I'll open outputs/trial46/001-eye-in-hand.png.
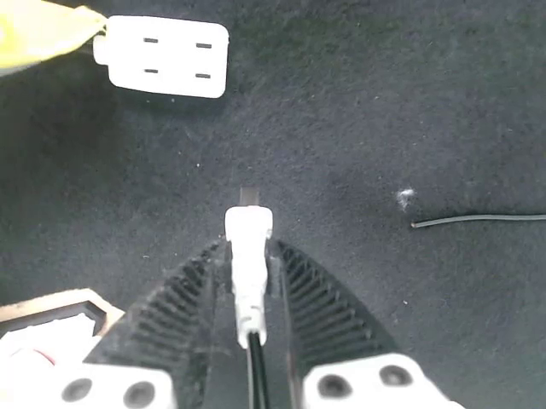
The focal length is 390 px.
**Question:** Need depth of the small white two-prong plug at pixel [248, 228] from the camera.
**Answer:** about 0.128 meters

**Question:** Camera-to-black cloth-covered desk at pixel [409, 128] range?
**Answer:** about 0.198 meters

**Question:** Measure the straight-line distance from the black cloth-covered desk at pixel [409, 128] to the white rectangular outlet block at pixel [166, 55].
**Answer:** about 0.123 meters

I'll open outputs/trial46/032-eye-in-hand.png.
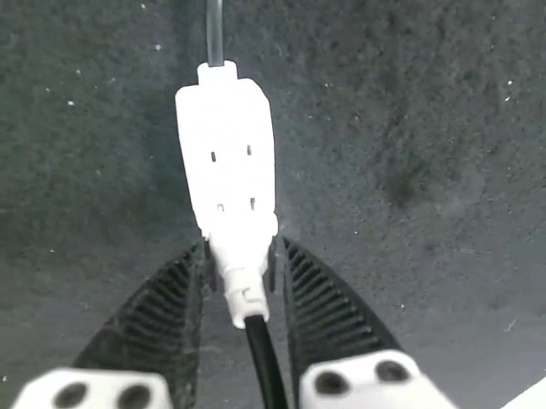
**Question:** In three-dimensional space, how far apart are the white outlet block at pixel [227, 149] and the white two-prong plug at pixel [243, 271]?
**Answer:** about 0.038 meters

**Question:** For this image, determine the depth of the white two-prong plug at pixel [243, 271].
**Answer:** about 0.118 meters

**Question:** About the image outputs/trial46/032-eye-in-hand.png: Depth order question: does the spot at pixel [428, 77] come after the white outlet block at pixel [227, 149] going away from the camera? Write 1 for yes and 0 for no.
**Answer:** 1

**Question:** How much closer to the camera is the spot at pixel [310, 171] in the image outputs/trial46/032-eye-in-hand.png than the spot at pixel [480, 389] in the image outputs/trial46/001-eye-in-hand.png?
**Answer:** 0.106 meters

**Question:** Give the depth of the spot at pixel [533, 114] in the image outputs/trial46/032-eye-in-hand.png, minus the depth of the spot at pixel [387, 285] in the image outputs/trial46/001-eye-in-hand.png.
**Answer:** -0.064 meters

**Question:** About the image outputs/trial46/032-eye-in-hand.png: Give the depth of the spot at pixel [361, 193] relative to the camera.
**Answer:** about 0.171 meters

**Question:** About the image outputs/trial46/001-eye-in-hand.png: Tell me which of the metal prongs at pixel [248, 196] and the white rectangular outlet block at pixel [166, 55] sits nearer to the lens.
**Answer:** the metal prongs

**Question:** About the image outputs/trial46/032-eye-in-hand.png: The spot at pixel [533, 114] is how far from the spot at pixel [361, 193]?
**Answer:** about 0.081 meters

